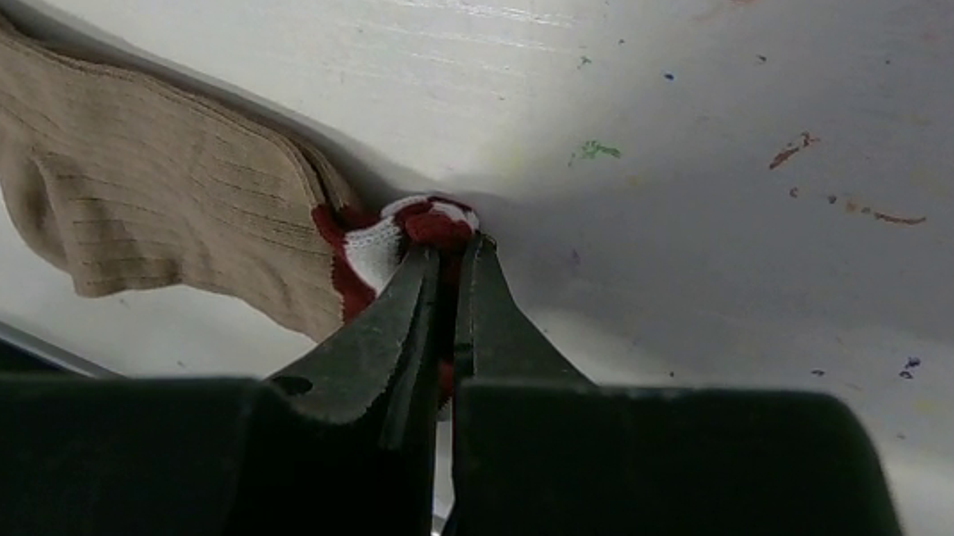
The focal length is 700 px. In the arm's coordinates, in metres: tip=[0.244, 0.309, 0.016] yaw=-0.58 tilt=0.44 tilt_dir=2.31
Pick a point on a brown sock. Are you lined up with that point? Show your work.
Brown sock: pixel (127, 172)
Where the gripper would land: (466, 237)
Offset right in the picture ≈ -0.094 m
Offset up in the picture ≈ -0.010 m (measured in the arm's xy plane; from this camera angle, the point appears above the landing spot)
Picture right, in the arm's axes = (cos(yaw), sin(yaw)) = (cos(-0.58), sin(-0.58)) = (0.836, -0.548)
Picture up, in the arm's axes = (-sin(yaw), cos(yaw)) = (0.548, 0.836)
Move = offset right × picture right + offset up × picture up = -0.094 × (0.836, -0.548) + (-0.010) × (0.548, 0.836) = (-0.084, 0.043) m
New position = tip + move = (0.244, 0.309) + (-0.084, 0.043) = (0.160, 0.352) m
Length of the move = √((-0.084)² + 0.043²) = 0.094 m
Lined up (within 0.02 m)? 0.094 ≥ 0.02, so no
